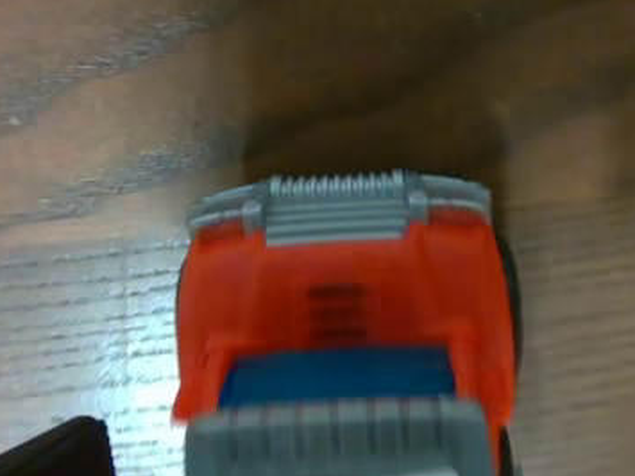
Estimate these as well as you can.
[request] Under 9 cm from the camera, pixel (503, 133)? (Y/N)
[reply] N
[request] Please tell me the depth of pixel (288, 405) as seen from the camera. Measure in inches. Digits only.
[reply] 3
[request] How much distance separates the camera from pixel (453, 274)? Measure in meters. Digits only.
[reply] 0.09
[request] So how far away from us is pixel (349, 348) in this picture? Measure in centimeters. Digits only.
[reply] 9
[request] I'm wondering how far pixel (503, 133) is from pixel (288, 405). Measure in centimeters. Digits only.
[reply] 8
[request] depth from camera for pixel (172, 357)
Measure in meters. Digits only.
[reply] 0.14
